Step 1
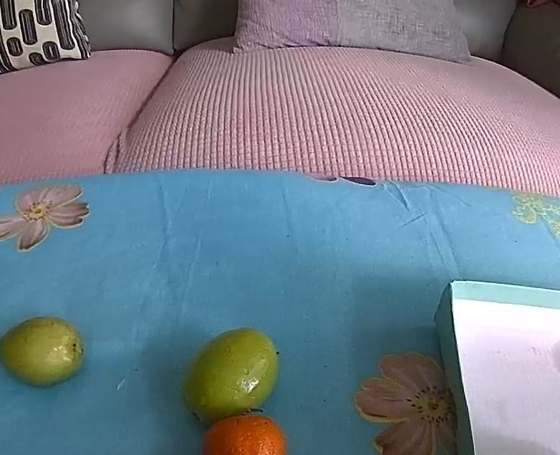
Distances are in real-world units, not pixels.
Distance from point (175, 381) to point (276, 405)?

53 millimetres

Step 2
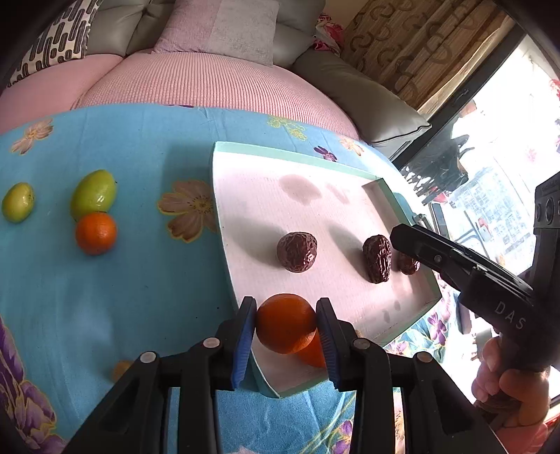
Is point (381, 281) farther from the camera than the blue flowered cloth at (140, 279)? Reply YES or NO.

YES

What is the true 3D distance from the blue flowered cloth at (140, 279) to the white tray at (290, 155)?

209 millimetres

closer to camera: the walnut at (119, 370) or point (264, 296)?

The walnut at (119, 370)

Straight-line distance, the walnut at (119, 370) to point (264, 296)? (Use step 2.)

124 millimetres

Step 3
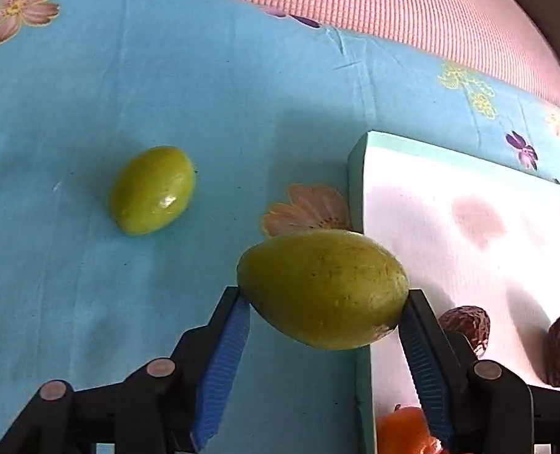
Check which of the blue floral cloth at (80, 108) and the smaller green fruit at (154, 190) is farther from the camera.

The blue floral cloth

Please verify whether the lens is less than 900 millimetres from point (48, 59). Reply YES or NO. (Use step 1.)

YES

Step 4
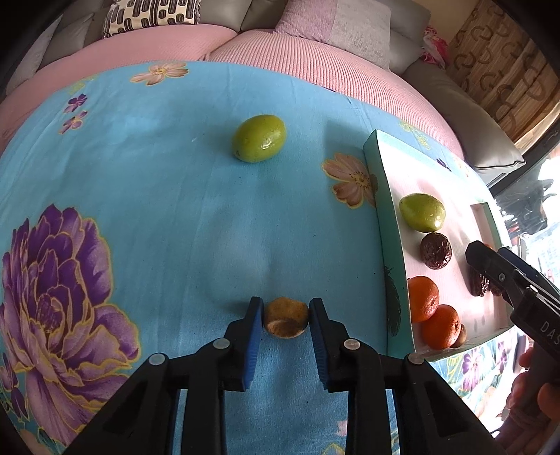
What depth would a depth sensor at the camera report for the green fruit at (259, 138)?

151 millimetres

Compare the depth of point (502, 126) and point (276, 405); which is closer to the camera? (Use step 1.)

Point (276, 405)

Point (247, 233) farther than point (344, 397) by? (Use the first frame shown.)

91 millimetres

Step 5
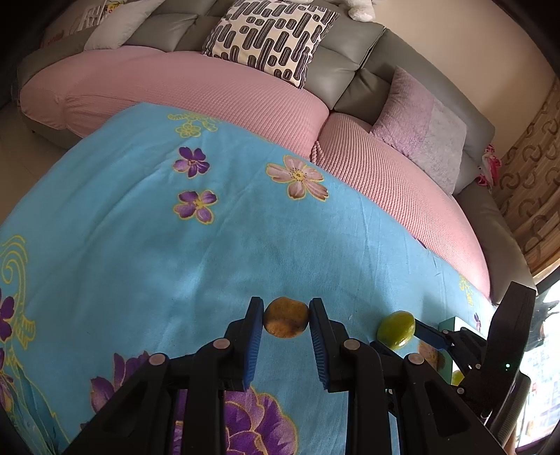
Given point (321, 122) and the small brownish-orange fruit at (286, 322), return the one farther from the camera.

Point (321, 122)

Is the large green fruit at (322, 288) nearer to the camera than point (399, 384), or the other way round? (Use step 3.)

The large green fruit at (322, 288)

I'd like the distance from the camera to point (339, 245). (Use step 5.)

243 millimetres

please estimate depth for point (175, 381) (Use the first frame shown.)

208 millimetres

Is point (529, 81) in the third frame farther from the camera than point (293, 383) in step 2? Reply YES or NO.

YES

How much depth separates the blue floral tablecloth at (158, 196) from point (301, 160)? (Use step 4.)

54 millimetres

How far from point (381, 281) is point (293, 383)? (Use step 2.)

149 millimetres

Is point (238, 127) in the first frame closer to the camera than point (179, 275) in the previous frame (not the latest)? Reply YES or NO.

NO

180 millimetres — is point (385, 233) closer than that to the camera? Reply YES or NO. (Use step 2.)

NO

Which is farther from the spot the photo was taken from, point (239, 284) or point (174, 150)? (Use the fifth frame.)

Point (174, 150)

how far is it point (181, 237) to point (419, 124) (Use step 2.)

789 millimetres

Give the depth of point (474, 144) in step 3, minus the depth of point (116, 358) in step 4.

215 millimetres

